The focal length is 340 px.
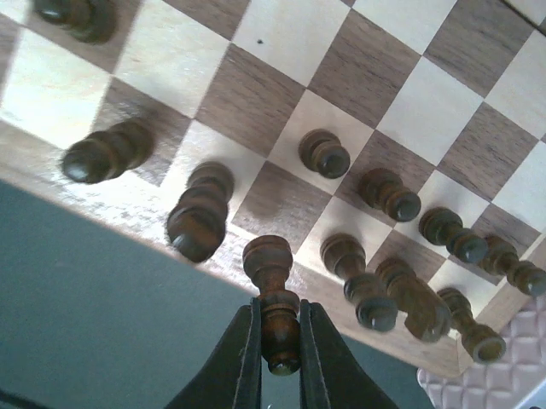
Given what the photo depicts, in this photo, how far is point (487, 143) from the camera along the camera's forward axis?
0.428 ft

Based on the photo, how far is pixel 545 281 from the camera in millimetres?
122

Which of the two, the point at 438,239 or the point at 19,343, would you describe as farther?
the point at 19,343

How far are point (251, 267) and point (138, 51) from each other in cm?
8.2

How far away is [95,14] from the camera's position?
9.9 cm

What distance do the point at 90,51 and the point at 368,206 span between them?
117 mm

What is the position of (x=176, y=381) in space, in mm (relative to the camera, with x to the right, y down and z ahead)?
(-53, 101, 190)

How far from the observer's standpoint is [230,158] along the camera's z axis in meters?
0.127

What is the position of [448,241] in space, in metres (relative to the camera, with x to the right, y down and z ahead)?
(0.067, 0.013, 0.123)

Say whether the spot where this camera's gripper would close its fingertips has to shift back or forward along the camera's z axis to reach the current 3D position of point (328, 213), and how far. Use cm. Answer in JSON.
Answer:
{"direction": "forward", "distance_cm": 4.1}

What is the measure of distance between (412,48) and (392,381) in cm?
18.4

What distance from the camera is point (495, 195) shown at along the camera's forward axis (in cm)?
13.8

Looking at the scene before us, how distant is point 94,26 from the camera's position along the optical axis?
0.330 feet

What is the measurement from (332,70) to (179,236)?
0.081 meters

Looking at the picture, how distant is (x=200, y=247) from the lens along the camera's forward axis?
0.262 ft

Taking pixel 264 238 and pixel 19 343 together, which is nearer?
pixel 264 238

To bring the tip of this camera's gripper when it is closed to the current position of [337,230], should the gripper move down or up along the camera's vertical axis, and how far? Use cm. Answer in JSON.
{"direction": "up", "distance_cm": 2.3}

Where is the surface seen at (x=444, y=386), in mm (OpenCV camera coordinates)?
(94, 97, 177)

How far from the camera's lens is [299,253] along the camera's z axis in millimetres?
142

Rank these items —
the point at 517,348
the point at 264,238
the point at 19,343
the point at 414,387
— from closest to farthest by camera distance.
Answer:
1. the point at 264,238
2. the point at 517,348
3. the point at 19,343
4. the point at 414,387

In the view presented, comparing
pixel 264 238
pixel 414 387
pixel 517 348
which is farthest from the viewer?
pixel 414 387

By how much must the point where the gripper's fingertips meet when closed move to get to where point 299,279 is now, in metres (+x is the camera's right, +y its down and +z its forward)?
(0.010, -0.001, 0.050)

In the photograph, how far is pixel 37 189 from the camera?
12.6cm

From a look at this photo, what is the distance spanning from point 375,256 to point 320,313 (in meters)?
0.071

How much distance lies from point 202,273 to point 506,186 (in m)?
0.143

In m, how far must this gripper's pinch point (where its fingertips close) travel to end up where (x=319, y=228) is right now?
0.052
